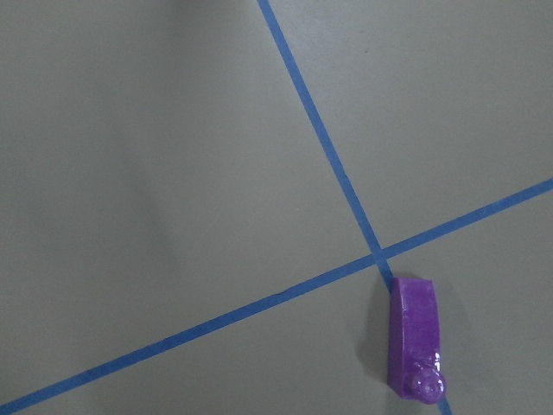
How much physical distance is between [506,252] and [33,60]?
19.03 inches

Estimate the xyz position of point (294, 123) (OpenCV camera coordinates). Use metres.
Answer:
(0.016, -0.082, 0.382)

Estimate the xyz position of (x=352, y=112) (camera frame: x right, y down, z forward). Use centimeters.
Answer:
(7.3, -9.3, 38.5)

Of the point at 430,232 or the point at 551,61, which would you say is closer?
the point at 430,232

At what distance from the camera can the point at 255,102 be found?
1.261 ft

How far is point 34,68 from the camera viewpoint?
0.384 metres

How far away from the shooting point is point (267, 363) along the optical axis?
1.157 feet

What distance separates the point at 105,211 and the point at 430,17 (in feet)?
1.201

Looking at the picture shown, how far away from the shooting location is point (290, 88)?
0.387m

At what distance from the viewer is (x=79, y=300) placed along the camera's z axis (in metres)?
0.356

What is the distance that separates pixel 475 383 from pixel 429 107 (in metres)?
0.256

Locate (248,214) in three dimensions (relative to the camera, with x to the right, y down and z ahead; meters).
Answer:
(-0.026, 0.005, 0.370)

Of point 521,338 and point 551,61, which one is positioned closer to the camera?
point 521,338

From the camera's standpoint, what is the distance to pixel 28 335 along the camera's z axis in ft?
1.153

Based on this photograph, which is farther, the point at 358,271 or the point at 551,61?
the point at 551,61

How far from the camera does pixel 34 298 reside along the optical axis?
35.6cm

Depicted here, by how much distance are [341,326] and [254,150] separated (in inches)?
7.04

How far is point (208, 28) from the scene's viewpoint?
393mm

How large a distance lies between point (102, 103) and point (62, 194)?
93 mm

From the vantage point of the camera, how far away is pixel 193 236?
14.41 inches
